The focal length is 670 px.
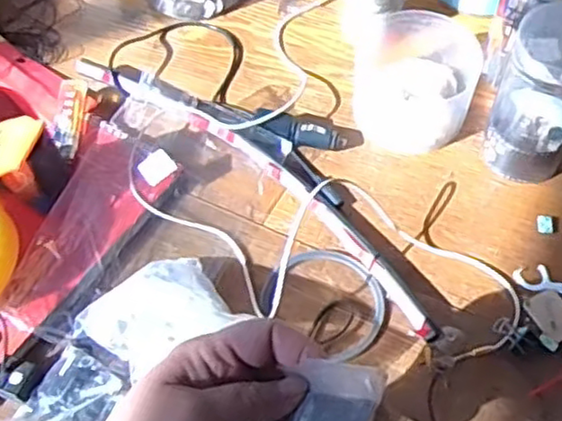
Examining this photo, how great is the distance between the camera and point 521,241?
0.496 meters

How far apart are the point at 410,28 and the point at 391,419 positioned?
0.315m

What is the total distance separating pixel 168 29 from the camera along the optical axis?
2.067 feet

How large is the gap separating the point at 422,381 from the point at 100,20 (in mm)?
458

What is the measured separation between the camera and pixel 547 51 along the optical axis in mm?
435

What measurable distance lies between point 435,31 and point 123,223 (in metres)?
0.294

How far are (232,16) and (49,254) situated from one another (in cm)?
29.2

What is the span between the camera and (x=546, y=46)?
43.6 centimetres

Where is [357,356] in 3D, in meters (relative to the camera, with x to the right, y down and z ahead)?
(0.052, 0.099, 0.454)

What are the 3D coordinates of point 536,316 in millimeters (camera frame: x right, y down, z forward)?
(175, 73, 460)

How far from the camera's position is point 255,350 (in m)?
0.308

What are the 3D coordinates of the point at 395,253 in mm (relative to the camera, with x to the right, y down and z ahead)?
(83, 32, 490)

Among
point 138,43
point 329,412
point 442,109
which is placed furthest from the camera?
point 138,43

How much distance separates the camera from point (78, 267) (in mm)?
477

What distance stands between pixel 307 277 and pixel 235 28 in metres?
0.262

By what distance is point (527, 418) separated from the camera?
424mm

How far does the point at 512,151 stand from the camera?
511 mm

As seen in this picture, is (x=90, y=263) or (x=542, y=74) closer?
(x=542, y=74)

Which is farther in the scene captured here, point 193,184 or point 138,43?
point 138,43

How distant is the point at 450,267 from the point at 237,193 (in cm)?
17.0

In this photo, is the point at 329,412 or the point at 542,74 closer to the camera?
the point at 329,412

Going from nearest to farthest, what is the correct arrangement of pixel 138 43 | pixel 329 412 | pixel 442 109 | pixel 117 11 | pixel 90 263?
pixel 329 412
pixel 90 263
pixel 442 109
pixel 138 43
pixel 117 11

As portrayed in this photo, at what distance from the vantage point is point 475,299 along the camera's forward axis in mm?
474
